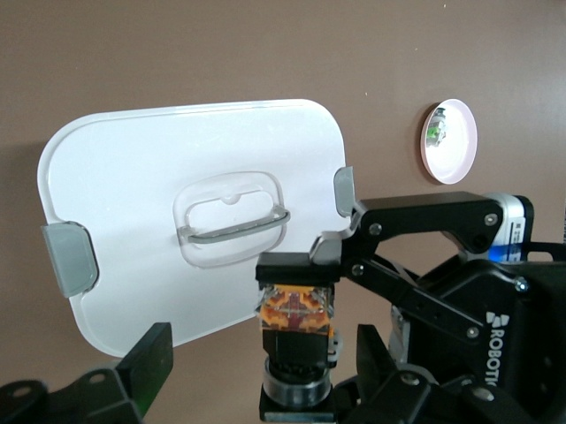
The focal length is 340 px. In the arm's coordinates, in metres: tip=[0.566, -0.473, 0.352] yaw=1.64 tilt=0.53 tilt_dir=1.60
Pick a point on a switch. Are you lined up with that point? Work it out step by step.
Switch: at (297, 340)
Where the gripper would land: (263, 344)
Offset right in the picture ≈ 0.014 m
Offset up in the picture ≈ 0.002 m
Picture right, in the arm's axes = (cos(yaw), sin(yaw)) = (cos(1.64), sin(1.64)) = (-0.069, 0.998)
Picture up, in the arm's axes = (-sin(yaw), cos(yaw)) = (-0.998, -0.069)
Move = offset right * picture right + offset up * picture up = 0.014 * (-0.069, 0.998) + 0.002 * (-0.998, -0.069) = (-0.003, 0.014) m
Goal = tip + move = (0.566, -0.473) + (-0.003, 0.014) = (0.563, -0.459) m
Length of the move = sqrt((-0.003)^2 + 0.014^2) = 0.014 m
Lined up (within 0.02 m)? 0.014 < 0.02, so yes
